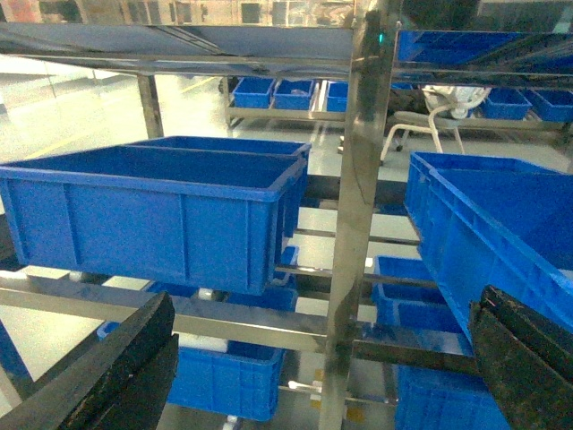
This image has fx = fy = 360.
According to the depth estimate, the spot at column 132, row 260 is 57 cm from the camera.
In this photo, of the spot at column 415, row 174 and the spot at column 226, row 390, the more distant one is the spot at column 415, row 174.
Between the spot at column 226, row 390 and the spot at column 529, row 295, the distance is 66 cm.
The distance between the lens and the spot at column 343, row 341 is 49 cm.
